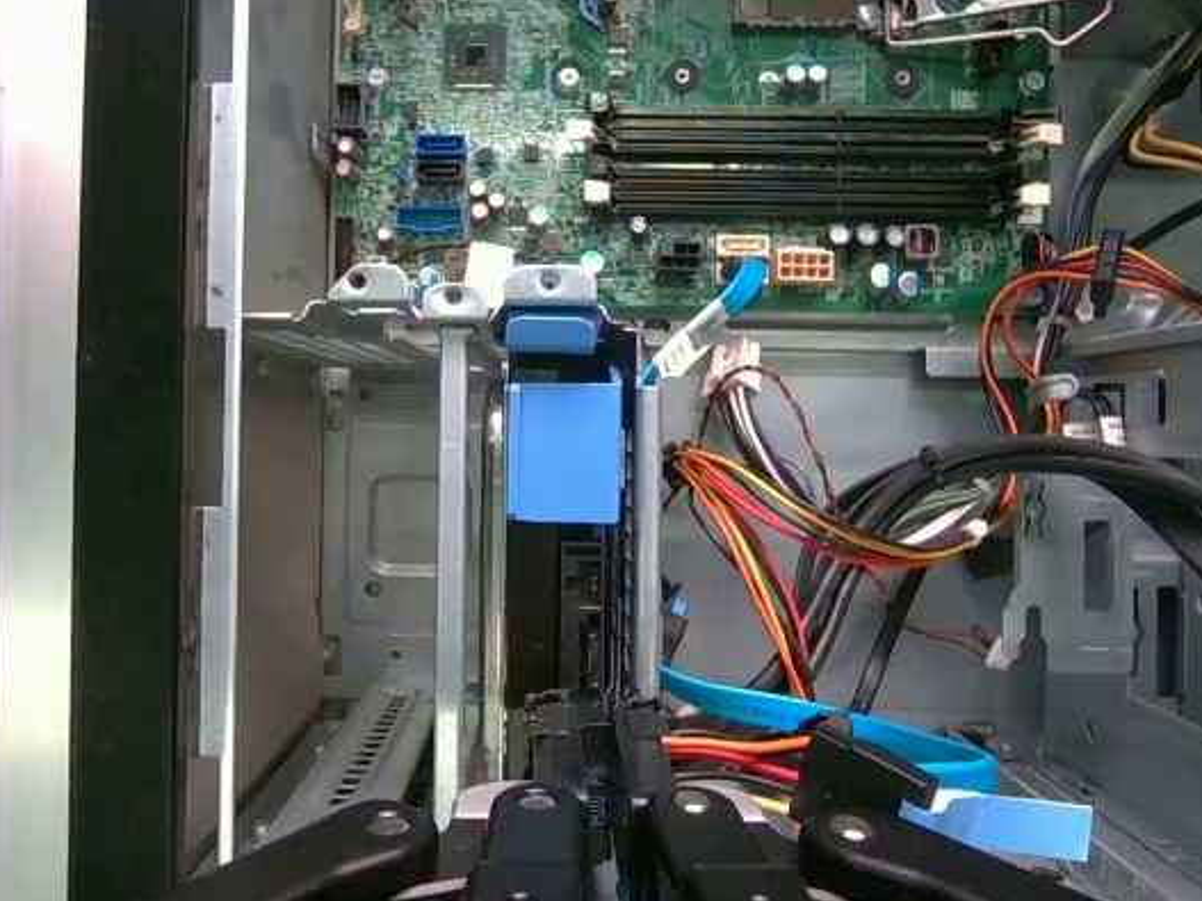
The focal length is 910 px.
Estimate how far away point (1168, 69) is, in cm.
29.2
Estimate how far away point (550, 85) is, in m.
0.314
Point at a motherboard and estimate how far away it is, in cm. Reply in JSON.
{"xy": [619, 65], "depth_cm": 31.3}
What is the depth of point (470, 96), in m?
0.315
